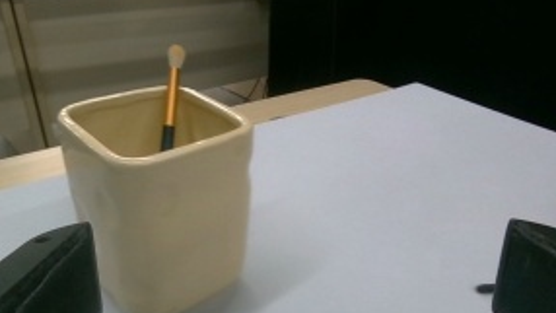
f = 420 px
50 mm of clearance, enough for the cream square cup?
no
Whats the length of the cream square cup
130 mm
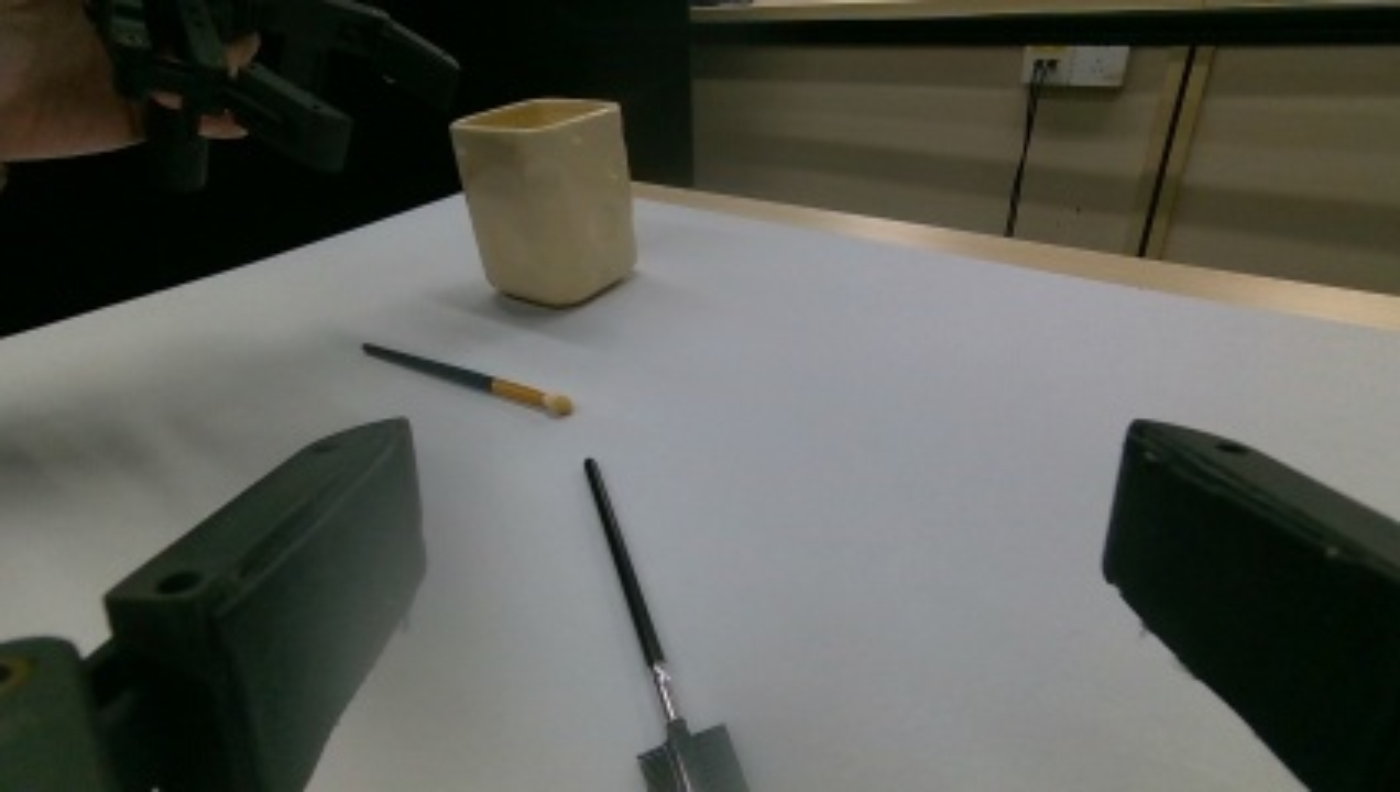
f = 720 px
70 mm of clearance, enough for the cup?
no
